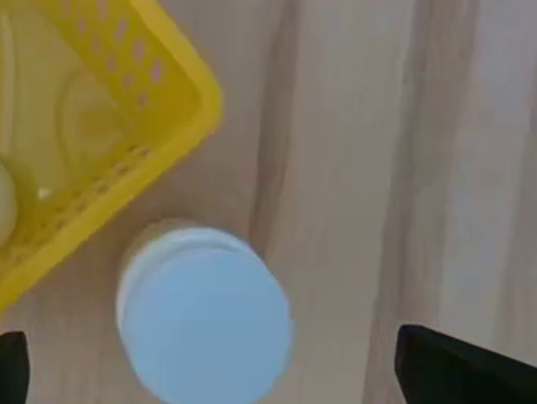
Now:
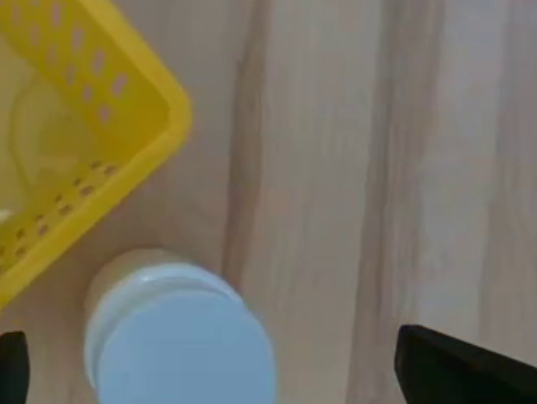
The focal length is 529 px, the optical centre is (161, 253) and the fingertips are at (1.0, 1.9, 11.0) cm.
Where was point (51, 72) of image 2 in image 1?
[92, 59]
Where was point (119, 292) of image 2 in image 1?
[150, 256]
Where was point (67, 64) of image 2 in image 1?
[109, 50]
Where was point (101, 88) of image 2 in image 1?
[140, 73]
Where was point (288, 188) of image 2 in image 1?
[316, 164]
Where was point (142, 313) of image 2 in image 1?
[169, 272]
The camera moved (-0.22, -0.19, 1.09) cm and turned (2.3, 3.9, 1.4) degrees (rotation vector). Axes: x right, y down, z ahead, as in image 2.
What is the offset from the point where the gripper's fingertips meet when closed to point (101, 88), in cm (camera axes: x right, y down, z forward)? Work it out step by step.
In image 1: (140, 73)
Lens distortion: small
Corrected for the turn = (140, 73) rotated by (-2.3, -3.9, -1.4) degrees = (100, 97)
Parallax in y = 97 - 88 = 9 px, too small to triangulate
Estimated depth ≈ 13.4 cm
Right of the camera = (x - centre x) × depth / focal length = (101 - 161) × 13.4 / 529 = -1.5 cm
Down from the camera = (y - centre y) × depth / focal length = (88 - 253) × 13.4 / 529 = -4.2 cm
Offset = (right, down, depth) - fingertips = (-1.5, -4.2, 13.4) - (1.0, 1.9, 11.0) = (-2.5, -6.1, 2.4) cm
Between the fingers? no
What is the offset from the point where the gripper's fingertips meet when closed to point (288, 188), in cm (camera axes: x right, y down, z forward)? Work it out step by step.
In image 1: (316, 164)
Lens distortion: small
Corrected for the turn = (316, 164) rotated by (-2.3, -3.9, -1.4) degrees = (275, 184)
Parallax in x = 275 - 288 = -13 px
Pixels from centre = 275 - 161 = 114 px
Depth = (focal length × move right - pixels from centre × move ahead) / parallax = (529 × (-0.22) - 114 × 1.09) / (-13) = (-116.38 - 124.26) / (-13) = -240.64 / (-13) = 18.5 cm
Right of the camera = (x - centre x) × depth / focal length = (288 - 161) × 18.5 / 529 = 4.4 cm
Down from the camera = (y - centre y) × depth / focal length = (188 - 253) × 18.5 / 529 = -2.3 cm
Offset = (right, down, depth) - fingertips = (4.4, -2.3, 18.5) - (1.0, 1.9, 11.0) = (3.4, -4.2, 7.5) cm
Between the fingers? no
